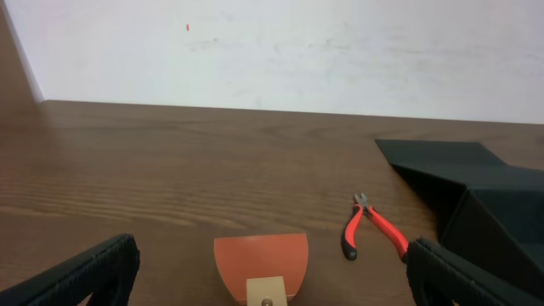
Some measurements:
Point (x=167, y=46) vs point (x=426, y=218), which is nearer the lens?
=> point (x=426, y=218)
What is the true 3D distance from point (x=86, y=45) to point (x=167, y=46)? Roughly is fine.
=> about 17 cm
Range to point (x=96, y=270)? Roughly is fine.
=> about 7 cm
Tell me the distance from the camera to point (x=417, y=52). Roughly is fine.
=> about 53 cm
